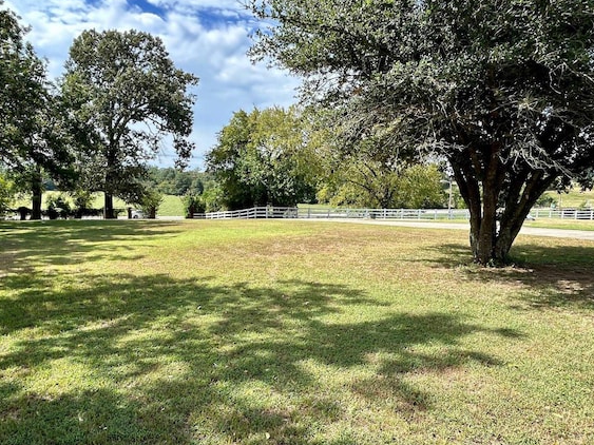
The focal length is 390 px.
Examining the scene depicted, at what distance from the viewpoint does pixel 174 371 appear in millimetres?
3390

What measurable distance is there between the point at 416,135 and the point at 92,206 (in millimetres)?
40020

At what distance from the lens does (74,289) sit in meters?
6.31

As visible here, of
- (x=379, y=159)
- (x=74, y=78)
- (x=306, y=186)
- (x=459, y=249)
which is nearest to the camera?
(x=379, y=159)

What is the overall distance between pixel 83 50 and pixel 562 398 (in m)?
32.7

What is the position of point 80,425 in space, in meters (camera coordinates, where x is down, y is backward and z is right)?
(1.36, -2.59, -1.45)

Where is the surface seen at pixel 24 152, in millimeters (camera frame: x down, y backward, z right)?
(-3048, -16956, -11844)

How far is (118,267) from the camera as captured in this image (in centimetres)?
833

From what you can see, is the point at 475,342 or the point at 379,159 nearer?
the point at 475,342

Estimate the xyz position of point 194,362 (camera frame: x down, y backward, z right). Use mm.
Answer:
(1295, -3583, -948)

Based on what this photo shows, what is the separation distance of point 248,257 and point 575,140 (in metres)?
7.58

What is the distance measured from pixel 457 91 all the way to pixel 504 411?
4688 millimetres

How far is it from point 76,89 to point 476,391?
29018 mm

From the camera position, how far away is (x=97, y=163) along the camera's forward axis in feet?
88.3

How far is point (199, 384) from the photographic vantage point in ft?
10.4

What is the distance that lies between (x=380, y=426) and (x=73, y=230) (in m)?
17.1

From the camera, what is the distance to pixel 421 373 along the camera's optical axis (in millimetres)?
3432

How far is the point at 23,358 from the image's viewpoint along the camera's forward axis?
3.63 meters

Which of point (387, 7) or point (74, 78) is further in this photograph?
point (74, 78)

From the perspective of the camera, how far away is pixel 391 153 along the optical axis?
8.17 m

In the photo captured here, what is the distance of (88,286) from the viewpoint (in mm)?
6543

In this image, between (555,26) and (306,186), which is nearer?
(555,26)

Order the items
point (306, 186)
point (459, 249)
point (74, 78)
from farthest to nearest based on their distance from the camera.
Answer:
1. point (306, 186)
2. point (74, 78)
3. point (459, 249)
